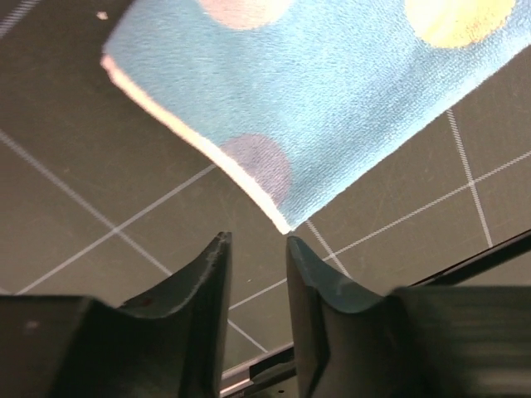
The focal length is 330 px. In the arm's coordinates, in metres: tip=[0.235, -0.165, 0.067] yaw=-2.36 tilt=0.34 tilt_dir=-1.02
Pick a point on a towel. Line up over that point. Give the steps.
Towel: pixel (295, 93)
Where the gripper would land: (255, 206)
Error right in the image ≈ 0.021 m
Error up in the image ≈ 0.057 m
Image right, in the arm's axes = (cos(yaw), sin(yaw)) = (cos(-2.36), sin(-2.36)) = (-0.710, -0.704)
Image up, in the arm's axes = (-sin(yaw), cos(yaw)) = (0.704, -0.710)
Move = error right · image right + error up · image up = 0.021 · (-0.710, -0.704) + 0.057 · (0.704, -0.710) = (0.025, -0.055) m
New position = tip + move = (0.235, -0.165) + (0.025, -0.055) = (0.260, -0.220) m
Distance to move = √(0.025² + (-0.055)²) = 0.060 m
Already lined up (within 0.02 m)? 0.060 ≥ 0.02, so no
